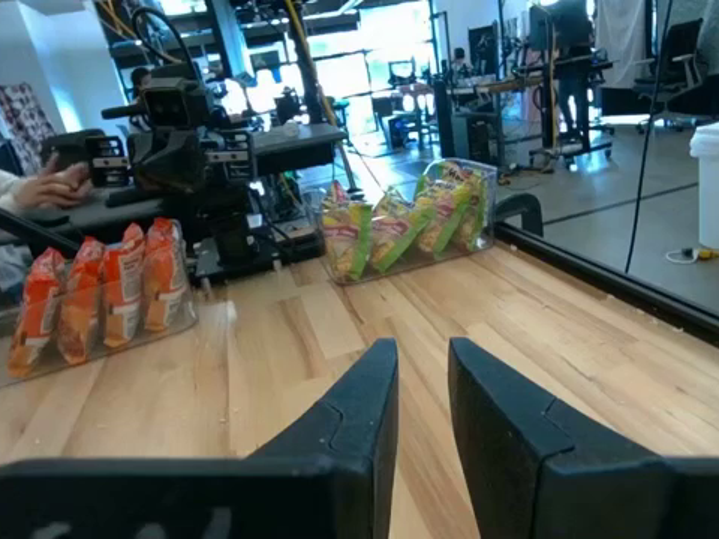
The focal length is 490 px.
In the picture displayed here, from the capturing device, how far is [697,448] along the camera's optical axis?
0.293 m

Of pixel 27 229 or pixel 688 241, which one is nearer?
pixel 27 229

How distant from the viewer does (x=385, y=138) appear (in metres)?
4.794

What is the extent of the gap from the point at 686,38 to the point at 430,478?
5.182 meters

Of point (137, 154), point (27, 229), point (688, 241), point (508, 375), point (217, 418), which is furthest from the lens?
point (688, 241)

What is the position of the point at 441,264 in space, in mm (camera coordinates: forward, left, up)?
(656, -112, 7)

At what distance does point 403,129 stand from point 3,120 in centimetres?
408.6

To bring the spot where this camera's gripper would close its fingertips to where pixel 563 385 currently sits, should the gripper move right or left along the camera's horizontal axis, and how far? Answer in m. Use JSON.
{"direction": "right", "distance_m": 0.146}

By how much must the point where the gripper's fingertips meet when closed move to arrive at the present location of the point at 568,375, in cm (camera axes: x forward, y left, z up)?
(27.5, -15.4, -6.6)

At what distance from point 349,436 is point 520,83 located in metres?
4.438

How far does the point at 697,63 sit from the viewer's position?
4.144 m

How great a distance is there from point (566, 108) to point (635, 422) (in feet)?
15.280

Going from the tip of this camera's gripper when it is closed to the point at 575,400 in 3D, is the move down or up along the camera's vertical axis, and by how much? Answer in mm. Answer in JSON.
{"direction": "down", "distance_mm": 79}

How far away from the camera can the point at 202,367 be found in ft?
1.665

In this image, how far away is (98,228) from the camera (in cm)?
105.5

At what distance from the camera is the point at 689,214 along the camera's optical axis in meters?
3.056

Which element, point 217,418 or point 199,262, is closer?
point 217,418

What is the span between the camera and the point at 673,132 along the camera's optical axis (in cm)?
497.3

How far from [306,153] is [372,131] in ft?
12.834

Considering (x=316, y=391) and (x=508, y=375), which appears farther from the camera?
(x=316, y=391)

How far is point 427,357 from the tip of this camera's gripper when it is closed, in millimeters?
348

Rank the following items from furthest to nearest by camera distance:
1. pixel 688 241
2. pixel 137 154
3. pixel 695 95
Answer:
1. pixel 695 95
2. pixel 688 241
3. pixel 137 154

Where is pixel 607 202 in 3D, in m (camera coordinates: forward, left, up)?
(3.556, -1.871, 0.502)

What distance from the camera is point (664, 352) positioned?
15.23 inches

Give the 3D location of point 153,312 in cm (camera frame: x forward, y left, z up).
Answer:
(59.0, 24.6, -5.1)

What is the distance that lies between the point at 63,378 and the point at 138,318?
0.098m

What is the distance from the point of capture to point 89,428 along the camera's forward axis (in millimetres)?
437
